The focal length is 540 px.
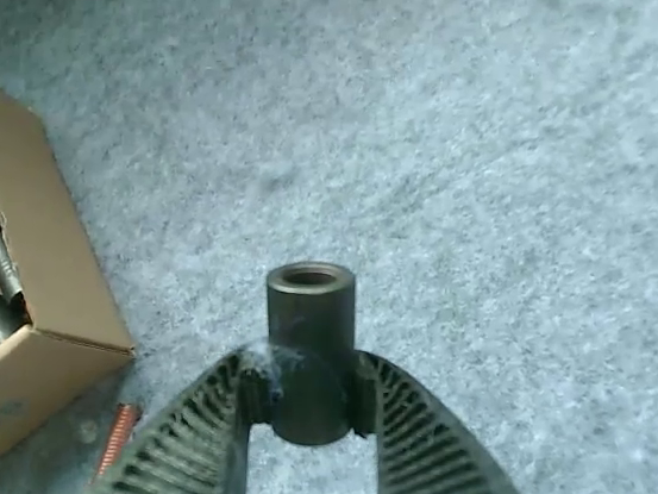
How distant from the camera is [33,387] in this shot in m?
0.194

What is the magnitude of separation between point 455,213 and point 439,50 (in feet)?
0.234

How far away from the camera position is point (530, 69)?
0.201 m

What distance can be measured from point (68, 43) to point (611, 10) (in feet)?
0.858

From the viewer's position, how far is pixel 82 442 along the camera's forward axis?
20.9 cm

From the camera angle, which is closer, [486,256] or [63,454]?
[486,256]

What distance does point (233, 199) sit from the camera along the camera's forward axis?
0.224 metres

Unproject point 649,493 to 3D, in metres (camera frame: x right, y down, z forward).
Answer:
(0.089, 0.069, 0.146)

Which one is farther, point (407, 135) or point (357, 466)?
point (407, 135)

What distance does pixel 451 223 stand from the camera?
0.625 ft

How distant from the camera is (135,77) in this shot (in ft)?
0.877

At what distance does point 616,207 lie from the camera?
17.4 centimetres

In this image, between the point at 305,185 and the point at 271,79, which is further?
the point at 271,79

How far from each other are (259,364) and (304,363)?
0.40 inches

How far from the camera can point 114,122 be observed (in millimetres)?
262

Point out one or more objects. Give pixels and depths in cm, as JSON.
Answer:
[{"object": "sleeve", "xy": [309, 316], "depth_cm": 9.9}]

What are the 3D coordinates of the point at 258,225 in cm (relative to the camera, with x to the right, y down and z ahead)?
(-2.8, -0.9, 21.6)

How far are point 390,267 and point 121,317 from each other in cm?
11.3
